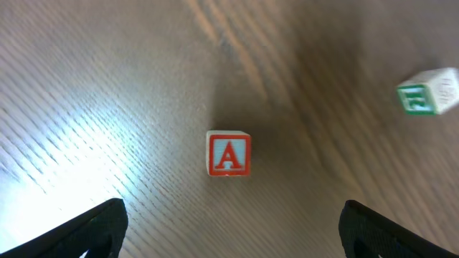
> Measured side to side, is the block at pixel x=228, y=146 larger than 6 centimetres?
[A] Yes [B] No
[B] No
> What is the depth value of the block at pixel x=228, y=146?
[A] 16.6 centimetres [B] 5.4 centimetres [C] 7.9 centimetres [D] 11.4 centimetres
[A] 16.6 centimetres
